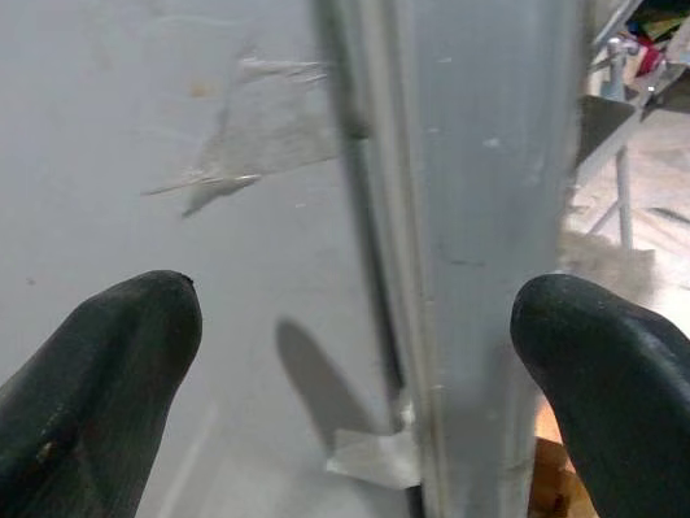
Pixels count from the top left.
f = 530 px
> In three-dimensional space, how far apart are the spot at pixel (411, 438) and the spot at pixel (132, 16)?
About 16 cm.
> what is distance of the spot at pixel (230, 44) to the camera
About 12 cm.
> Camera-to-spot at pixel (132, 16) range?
About 11 cm.
